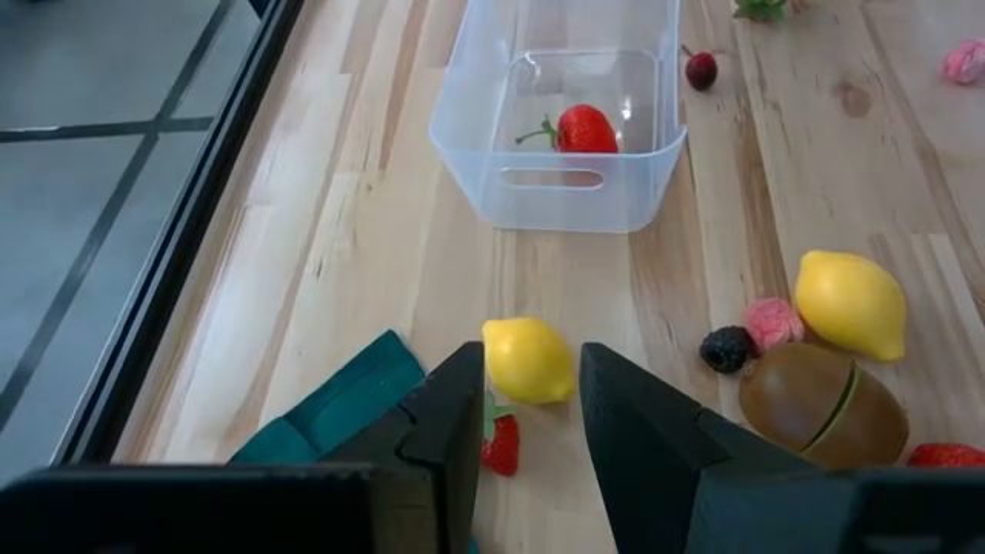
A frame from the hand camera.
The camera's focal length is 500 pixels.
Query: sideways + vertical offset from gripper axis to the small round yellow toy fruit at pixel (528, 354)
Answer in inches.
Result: Right 0.2 inches, down 2.7 inches.
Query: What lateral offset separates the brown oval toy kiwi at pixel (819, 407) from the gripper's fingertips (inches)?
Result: Right 5.1 inches.
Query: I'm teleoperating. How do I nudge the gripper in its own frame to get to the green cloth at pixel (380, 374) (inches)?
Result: Left 3.2 inches, down 4.0 inches, forward 6.6 inches.
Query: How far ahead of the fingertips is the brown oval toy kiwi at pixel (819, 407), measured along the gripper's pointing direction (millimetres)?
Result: 88 millimetres.
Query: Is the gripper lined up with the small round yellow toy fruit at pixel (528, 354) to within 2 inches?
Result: No.
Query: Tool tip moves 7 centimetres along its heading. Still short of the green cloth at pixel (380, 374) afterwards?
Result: Yes.
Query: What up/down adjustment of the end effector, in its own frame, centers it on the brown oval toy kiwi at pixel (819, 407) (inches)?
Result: Down 2.7 inches.
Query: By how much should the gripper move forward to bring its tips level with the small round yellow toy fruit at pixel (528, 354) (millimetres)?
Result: 136 millimetres.
